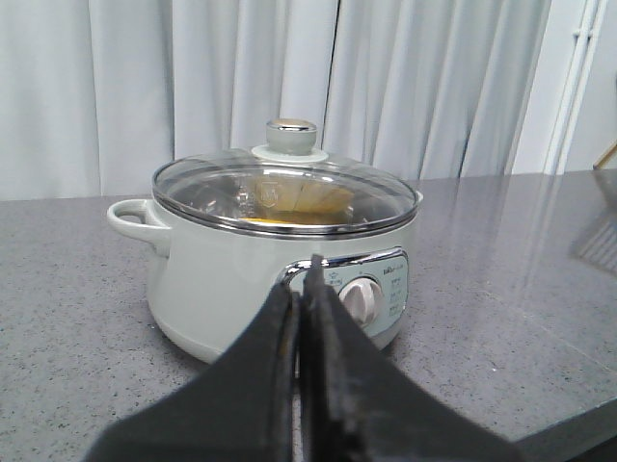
The distance from the camera to the spot at (x=377, y=158) exceeds that to the spot at (x=84, y=325) by 56.1 centimeters.
The direct distance between the spot at (x=573, y=31) and the spot at (x=443, y=30) works out to 38.0 centimeters.
By my estimate, the spot at (x=300, y=246) is 33.5 centimeters from the camera.
